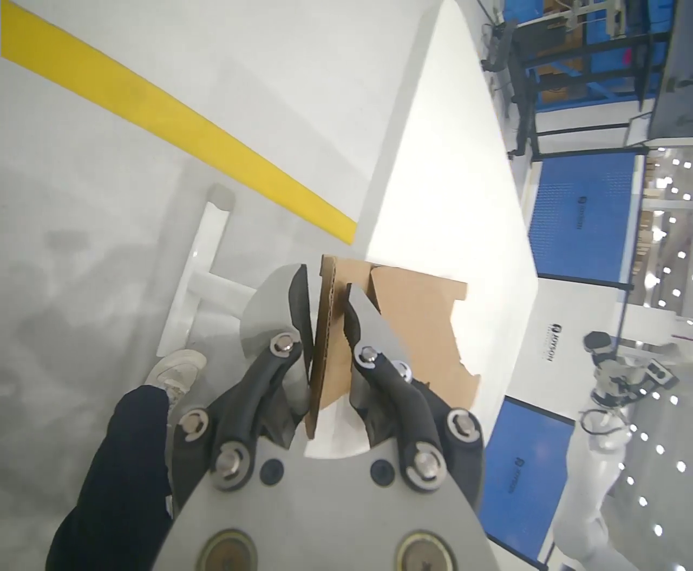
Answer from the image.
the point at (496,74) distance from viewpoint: 1867 mm
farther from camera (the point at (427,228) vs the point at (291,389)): the point at (427,228)
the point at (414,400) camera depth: 73 mm
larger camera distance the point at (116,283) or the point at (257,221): the point at (257,221)
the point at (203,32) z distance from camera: 563 mm
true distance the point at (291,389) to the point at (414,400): 40 mm
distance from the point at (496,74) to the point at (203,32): 2309 mm
